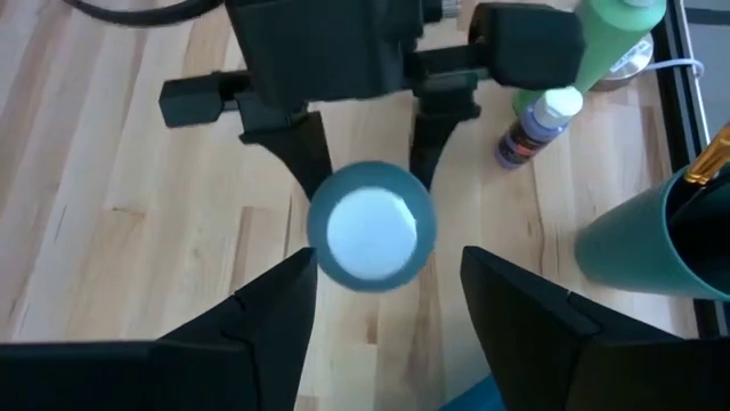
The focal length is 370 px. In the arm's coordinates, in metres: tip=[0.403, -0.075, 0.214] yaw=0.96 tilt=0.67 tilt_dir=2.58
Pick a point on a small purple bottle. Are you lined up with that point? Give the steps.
Small purple bottle: at (535, 127)
Spot straight below the gripper: (397, 273)
Gap right in the image ~ 0.115 m
Gap up in the image ~ 0.128 m
Image right, in the arm's axes = (cos(yaw), sin(yaw)) = (cos(0.96), sin(0.96)) = (0.574, 0.819)
Image up, in the arm's axes = (-sin(yaw), cos(yaw)) = (-0.819, 0.574)
Move = gap right * image right + gap up * image up = 0.115 * (0.574, 0.819) + 0.128 * (-0.819, 0.574) = (-0.039, 0.168) m
Goal = tip + move = (0.403, -0.075) + (-0.039, 0.168) = (0.364, 0.093) m
Distance to move = sqrt((-0.039)**2 + 0.168**2) = 0.172 m
Lined up (within 0.02 m)? 0.172 >= 0.02, so no
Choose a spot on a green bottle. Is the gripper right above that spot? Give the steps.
Green bottle: at (615, 29)
Spot straight below the gripper: (397, 273)
Gap right in the image ~ 0.149 m
Gap up in the image ~ 0.167 m
Image right, in the arm's axes = (cos(yaw), sin(yaw)) = (cos(0.96), sin(0.96)) = (0.574, 0.819)
Image up, in the arm's axes = (-sin(yaw), cos(yaw)) = (-0.819, 0.574)
Move = gap right * image right + gap up * image up = 0.149 * (0.574, 0.819) + 0.167 * (-0.819, 0.574) = (-0.051, 0.218) m
Goal = tip + move = (0.403, -0.075) + (-0.051, 0.218) = (0.352, 0.143) m
Distance to move = sqrt((-0.051)**2 + 0.218**2) = 0.224 m
Lined up (within 0.02 m)? 0.224 >= 0.02, so no
